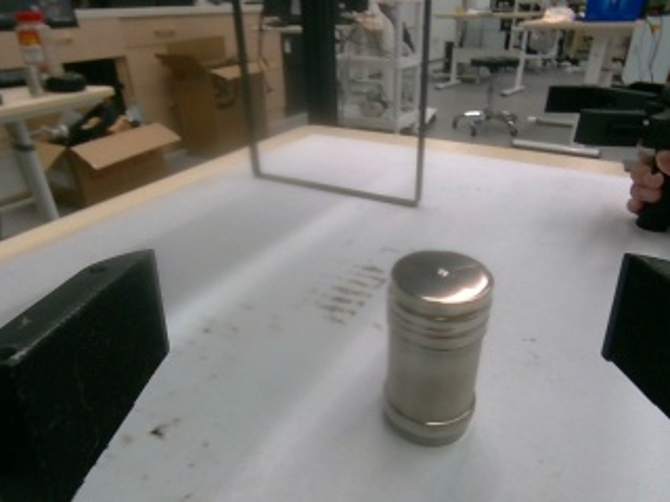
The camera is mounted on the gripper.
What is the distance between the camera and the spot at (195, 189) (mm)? 491 mm.
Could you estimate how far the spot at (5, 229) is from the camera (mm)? I'd estimate 1944 mm.
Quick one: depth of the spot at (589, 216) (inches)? The depth is 16.0 in.
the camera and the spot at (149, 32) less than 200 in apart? Yes.
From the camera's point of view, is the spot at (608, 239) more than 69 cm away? No.
